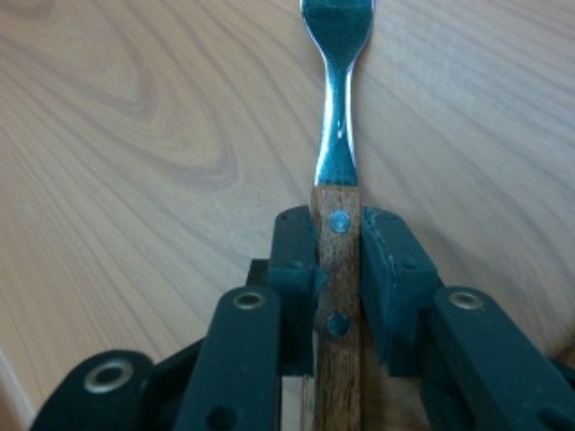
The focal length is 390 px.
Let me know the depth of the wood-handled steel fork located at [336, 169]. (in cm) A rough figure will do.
10 cm

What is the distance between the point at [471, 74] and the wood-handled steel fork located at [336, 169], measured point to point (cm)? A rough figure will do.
5 cm

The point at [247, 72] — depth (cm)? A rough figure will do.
14 cm

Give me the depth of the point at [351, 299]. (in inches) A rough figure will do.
3 in

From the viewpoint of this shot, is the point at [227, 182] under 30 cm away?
yes

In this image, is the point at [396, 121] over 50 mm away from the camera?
yes

